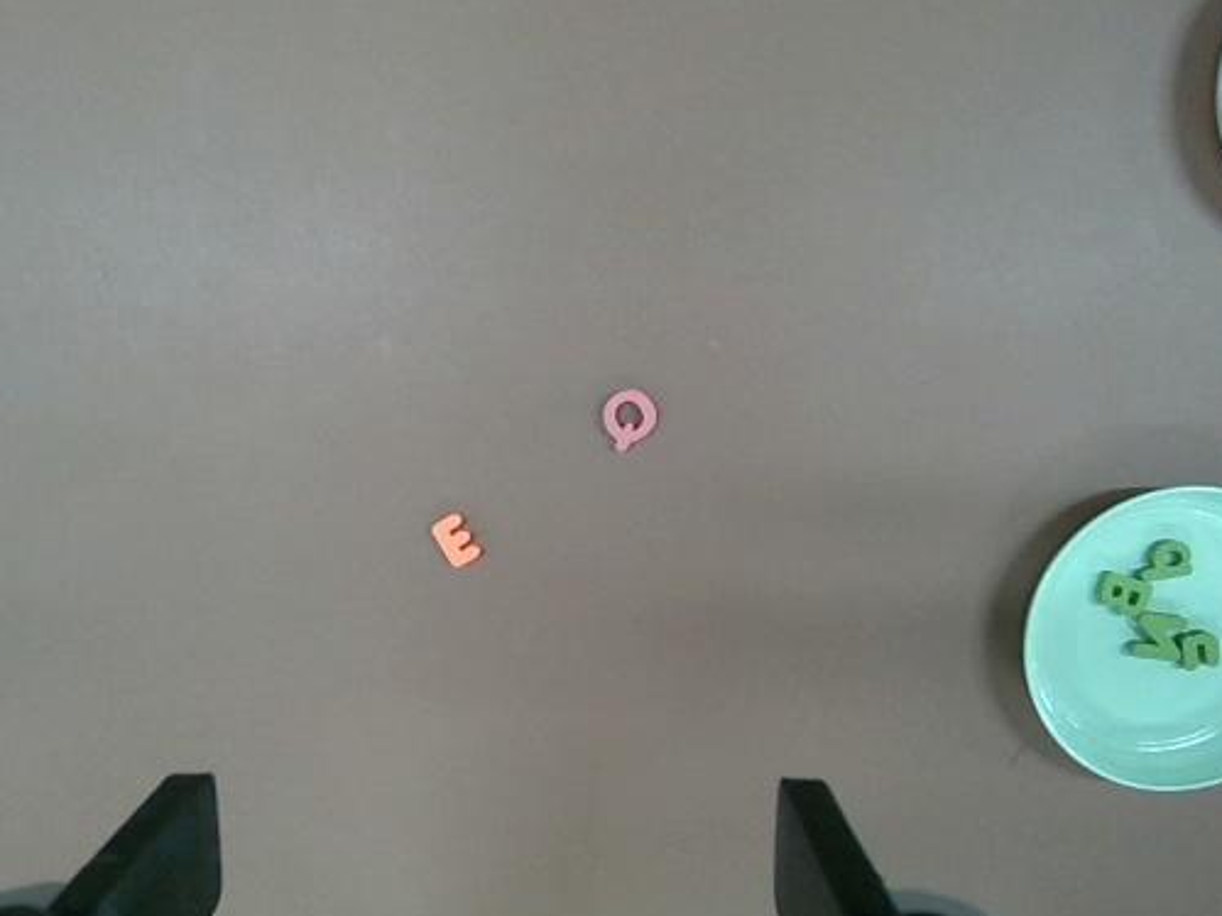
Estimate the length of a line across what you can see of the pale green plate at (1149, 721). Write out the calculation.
Physical span ≈ 19.9 cm
Opposite edges: (1177, 488), (1177, 789)
Span in pixels = 789 − 488 = 301 px
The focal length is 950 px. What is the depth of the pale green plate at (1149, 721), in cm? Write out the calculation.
Depth = focal length × physical span ÷ span in pixels = 950 × 19.9 ÷ 301 = 62.8 cm
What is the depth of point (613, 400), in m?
0.60
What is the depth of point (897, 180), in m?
0.59
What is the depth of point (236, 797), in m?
0.64
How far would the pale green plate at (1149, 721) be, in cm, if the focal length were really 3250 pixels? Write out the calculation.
Depth = focal length × physical span ÷ span in pixels = 3250 × 19.9 ÷ 301 = 214.9 cm
